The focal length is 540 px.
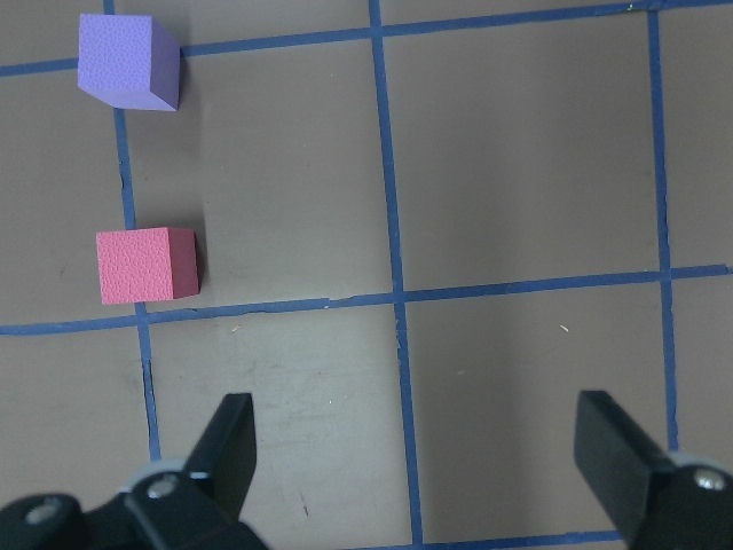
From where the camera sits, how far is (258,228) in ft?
1.606

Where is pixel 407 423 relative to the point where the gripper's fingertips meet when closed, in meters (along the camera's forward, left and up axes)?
(0.337, -0.017, -0.101)

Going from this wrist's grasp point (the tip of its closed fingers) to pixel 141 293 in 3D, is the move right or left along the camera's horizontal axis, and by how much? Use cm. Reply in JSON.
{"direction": "left", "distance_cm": 20.2}

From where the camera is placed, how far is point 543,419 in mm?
492

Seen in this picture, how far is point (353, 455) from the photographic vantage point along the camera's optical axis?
0.499 metres

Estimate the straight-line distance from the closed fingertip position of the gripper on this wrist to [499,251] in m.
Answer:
0.345

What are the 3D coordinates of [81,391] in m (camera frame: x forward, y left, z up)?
(0.503, 0.277, -0.112)

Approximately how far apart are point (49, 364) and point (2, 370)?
0.046 metres

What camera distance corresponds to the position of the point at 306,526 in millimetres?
505

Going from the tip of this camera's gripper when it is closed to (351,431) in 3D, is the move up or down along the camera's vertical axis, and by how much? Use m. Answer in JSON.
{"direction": "down", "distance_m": 0.109}

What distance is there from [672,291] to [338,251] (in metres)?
0.304

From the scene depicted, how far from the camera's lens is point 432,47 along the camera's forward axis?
475mm

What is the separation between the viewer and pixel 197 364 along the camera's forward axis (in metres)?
0.498

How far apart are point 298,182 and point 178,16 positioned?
0.602 feet

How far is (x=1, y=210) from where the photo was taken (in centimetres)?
49.5

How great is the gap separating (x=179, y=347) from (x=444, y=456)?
0.267 m

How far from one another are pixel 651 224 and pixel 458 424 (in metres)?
0.251

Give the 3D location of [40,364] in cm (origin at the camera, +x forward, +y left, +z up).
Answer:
(50.2, 31.6, -8.7)

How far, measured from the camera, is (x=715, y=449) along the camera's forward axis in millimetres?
489

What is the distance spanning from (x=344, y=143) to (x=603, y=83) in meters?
0.235

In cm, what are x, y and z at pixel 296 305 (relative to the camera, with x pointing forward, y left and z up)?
(49.2, 7.3, -3.0)

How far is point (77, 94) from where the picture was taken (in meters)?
0.487
